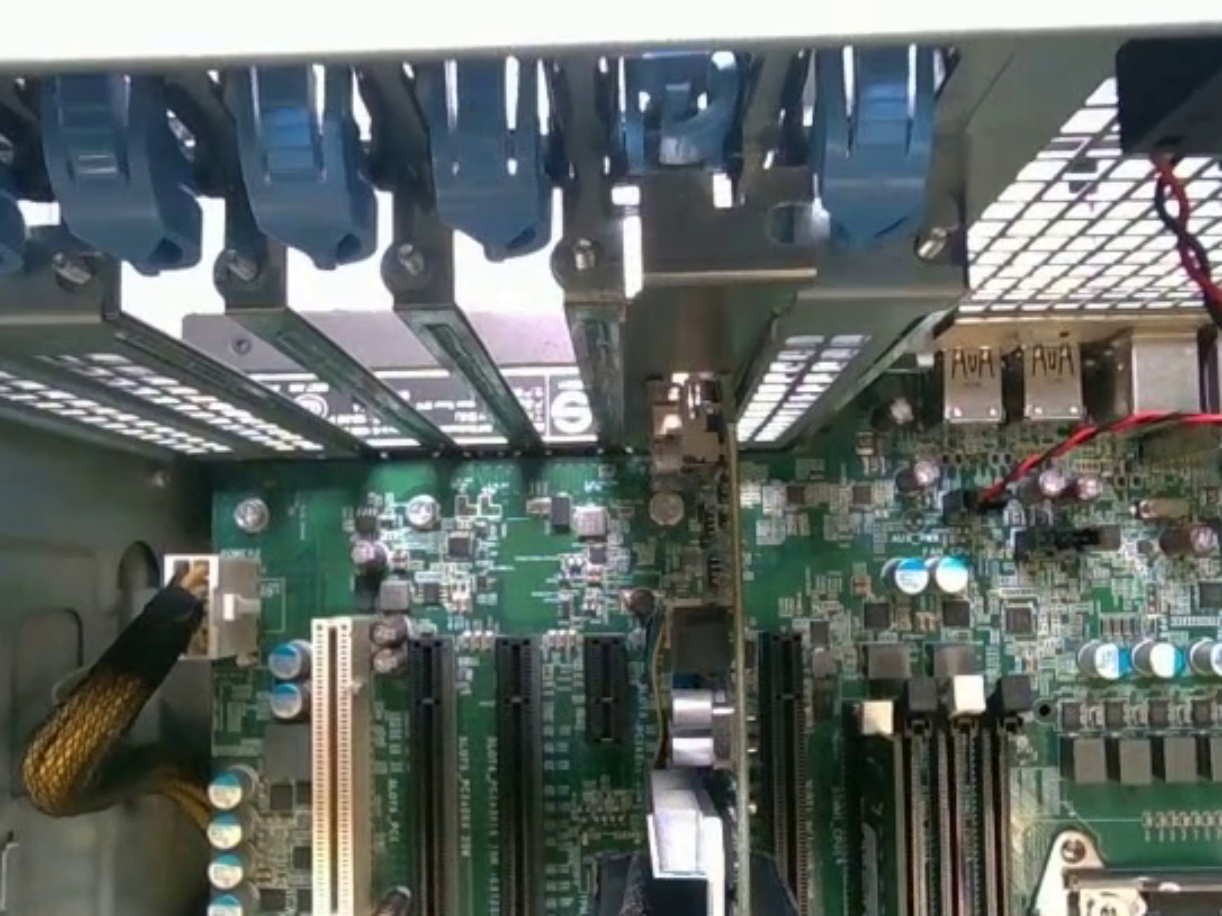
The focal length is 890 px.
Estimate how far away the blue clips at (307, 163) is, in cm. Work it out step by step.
True span ≈ 1.2 cm
Edge pixels: (243, 176), (360, 153)
Apparent span = sqrt((360 - 243)^2 + (176 - 153)^2) = 119 px
Distance from the camera = focal length * true span / apparent span = 890 * 1.2 / 119 = 9.0 cm
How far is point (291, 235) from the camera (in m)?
0.096
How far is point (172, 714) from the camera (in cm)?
19.8
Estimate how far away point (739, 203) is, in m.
0.102
